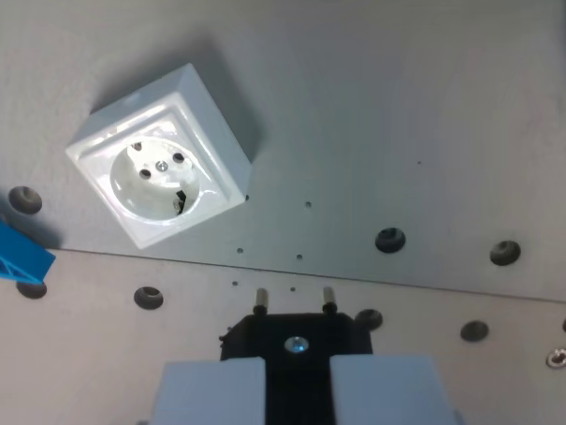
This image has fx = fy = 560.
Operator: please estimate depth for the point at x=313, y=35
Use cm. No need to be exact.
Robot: 28
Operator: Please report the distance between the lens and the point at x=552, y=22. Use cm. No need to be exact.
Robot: 28
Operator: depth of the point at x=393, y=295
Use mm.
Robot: 356
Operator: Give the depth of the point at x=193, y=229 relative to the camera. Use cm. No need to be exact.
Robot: 33
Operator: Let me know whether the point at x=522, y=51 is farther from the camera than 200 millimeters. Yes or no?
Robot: Yes.
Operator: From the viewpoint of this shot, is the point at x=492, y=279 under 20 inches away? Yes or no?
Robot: Yes.
